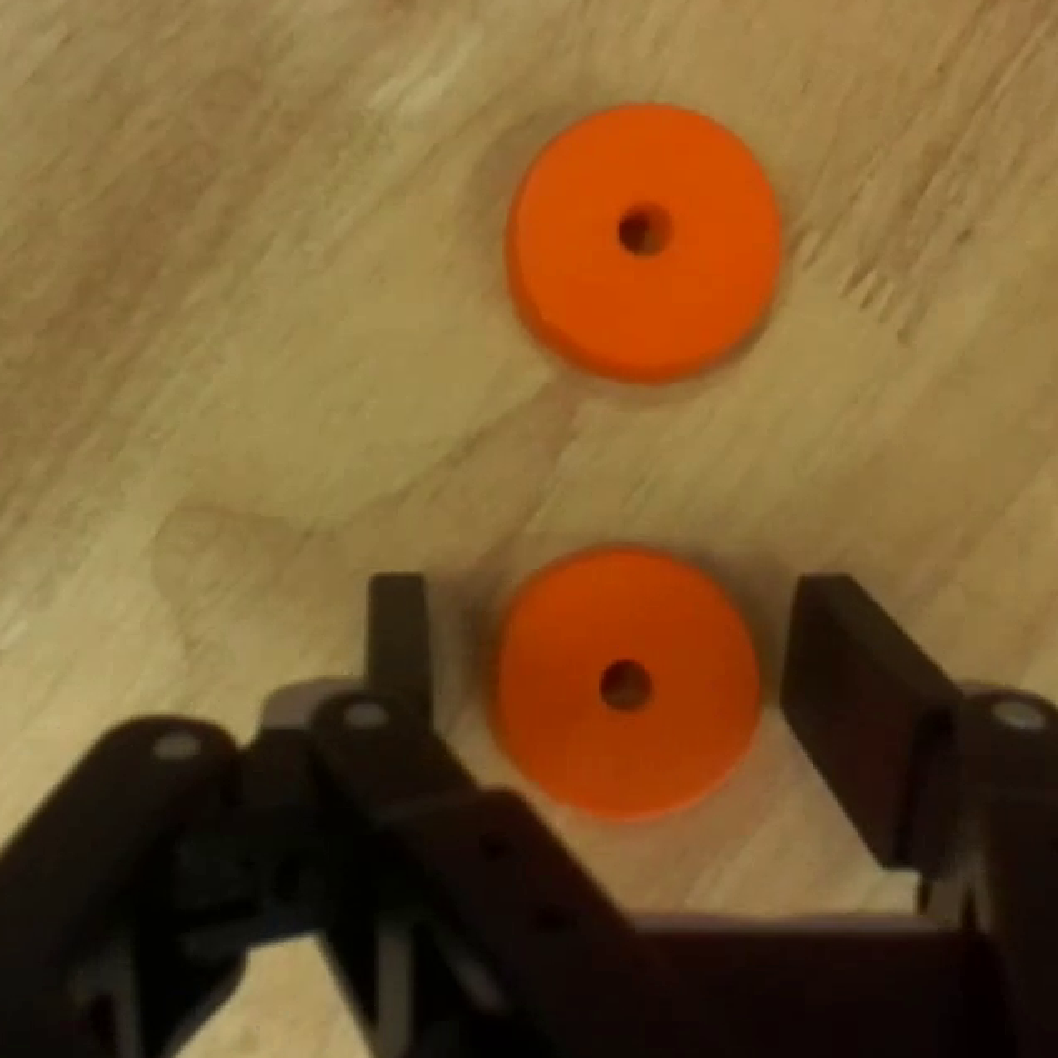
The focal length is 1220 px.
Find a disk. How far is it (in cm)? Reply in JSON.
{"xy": [671, 694], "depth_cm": 16.1}
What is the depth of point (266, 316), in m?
0.17
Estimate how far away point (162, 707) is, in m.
0.17
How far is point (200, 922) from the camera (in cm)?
11.5
